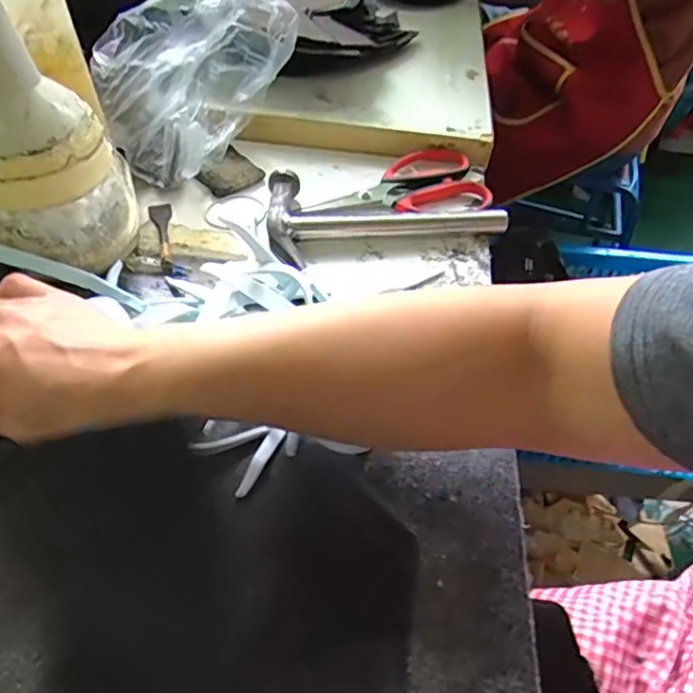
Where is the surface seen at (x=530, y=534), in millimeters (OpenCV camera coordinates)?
(330, 339, 1065)

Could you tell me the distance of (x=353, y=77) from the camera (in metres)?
0.618

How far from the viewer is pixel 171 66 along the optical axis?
51.7 cm

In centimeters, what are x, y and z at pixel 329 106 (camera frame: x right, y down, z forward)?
(-1.7, -24.1, 60.4)

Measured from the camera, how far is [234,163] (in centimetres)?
56.9

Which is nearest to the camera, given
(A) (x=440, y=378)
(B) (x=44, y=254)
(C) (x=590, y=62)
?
(A) (x=440, y=378)

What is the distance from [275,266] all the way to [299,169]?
0.695ft

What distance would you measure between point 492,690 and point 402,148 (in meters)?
0.483

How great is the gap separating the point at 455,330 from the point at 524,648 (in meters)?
0.172

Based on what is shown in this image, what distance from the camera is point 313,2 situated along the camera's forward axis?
0.645 metres

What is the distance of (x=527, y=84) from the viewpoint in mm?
987

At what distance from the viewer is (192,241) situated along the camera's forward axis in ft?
1.692

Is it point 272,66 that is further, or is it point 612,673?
point 272,66

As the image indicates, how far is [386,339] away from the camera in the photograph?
0.301m

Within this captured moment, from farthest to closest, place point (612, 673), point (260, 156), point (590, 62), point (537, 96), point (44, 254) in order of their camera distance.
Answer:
point (537, 96) → point (590, 62) → point (260, 156) → point (44, 254) → point (612, 673)

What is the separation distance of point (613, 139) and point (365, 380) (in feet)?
2.945

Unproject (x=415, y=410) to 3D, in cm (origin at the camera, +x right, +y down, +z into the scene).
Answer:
(3.7, 3.4, 31.6)

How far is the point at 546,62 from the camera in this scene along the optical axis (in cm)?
93.9

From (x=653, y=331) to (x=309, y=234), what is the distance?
0.327 metres

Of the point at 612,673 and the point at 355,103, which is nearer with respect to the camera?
the point at 612,673

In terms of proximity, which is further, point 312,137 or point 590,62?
point 590,62

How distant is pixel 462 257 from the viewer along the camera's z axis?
52.7 cm

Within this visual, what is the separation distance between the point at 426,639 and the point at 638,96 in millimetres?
937
